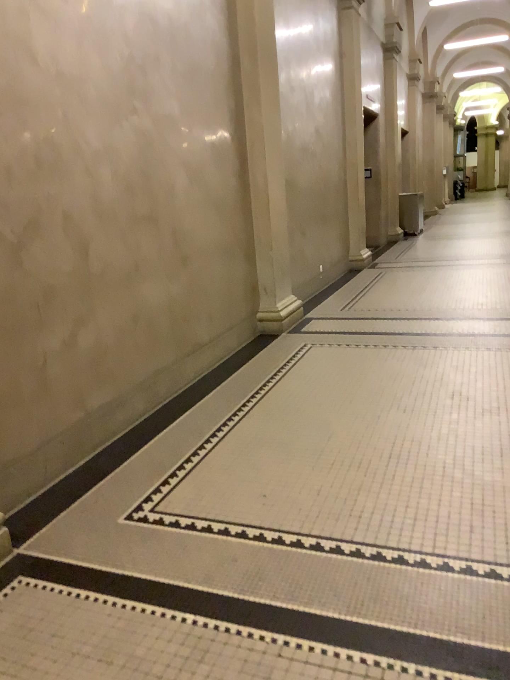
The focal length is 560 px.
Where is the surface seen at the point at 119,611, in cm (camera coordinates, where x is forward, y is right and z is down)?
(196, -47, 97)

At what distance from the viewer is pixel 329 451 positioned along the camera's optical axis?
9.89 ft

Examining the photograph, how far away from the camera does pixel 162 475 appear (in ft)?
9.55

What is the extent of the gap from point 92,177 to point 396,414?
2.26 meters

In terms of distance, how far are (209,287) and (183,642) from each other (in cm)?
315

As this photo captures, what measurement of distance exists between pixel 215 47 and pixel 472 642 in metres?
4.59

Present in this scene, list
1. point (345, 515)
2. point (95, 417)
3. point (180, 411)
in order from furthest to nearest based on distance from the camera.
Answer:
point (180, 411)
point (95, 417)
point (345, 515)

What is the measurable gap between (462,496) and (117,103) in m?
2.88

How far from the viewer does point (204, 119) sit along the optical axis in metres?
4.52

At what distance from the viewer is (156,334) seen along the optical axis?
12.8 feet

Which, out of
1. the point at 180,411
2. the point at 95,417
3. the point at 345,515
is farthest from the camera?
the point at 180,411

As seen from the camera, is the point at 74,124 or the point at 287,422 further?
the point at 287,422

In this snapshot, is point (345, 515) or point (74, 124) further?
point (74, 124)

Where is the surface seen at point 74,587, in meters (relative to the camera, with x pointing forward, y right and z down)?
(2.11, -0.67, 0.95)

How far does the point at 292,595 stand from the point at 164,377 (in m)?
2.28

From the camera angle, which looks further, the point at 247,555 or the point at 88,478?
the point at 88,478

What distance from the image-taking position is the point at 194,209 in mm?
4352

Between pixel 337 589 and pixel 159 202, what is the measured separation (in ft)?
9.12

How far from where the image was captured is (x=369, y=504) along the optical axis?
2482 millimetres

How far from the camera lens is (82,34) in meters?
3.09

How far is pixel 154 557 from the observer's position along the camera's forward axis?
223 centimetres

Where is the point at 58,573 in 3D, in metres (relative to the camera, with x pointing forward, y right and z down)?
(2.19, -0.76, 0.94)

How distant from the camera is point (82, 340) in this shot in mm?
3162
